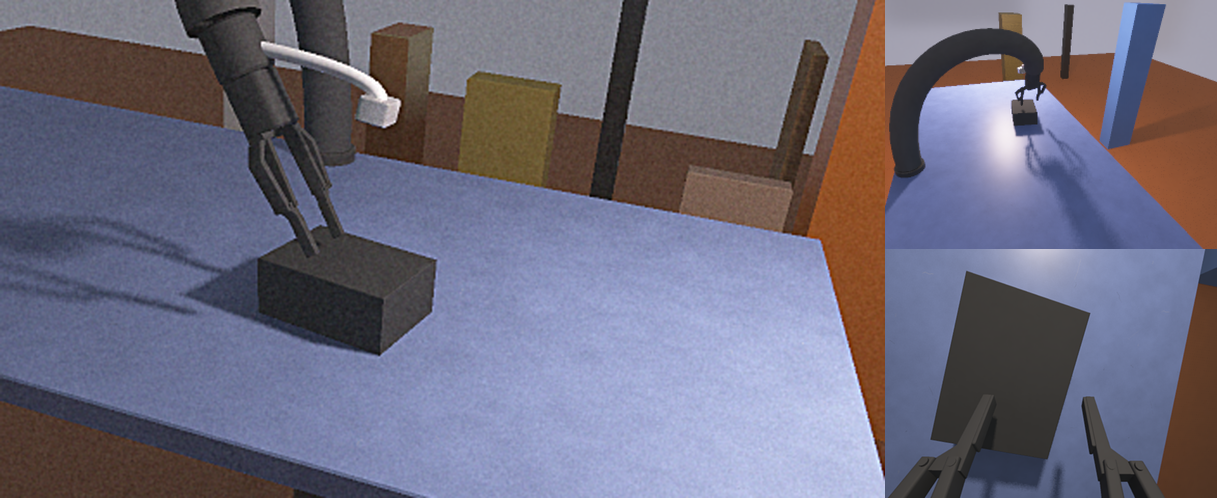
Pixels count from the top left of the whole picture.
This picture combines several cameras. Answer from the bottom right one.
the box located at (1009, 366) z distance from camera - 0.148 m
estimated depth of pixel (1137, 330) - 0.228 m
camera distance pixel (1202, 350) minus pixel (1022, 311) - 1.129 m
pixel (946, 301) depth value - 0.191 m
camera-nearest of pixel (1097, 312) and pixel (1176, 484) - pixel (1097, 312)
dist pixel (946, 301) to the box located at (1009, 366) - 0.121 m
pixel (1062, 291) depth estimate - 0.207 m
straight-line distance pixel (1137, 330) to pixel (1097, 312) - 0.064 m
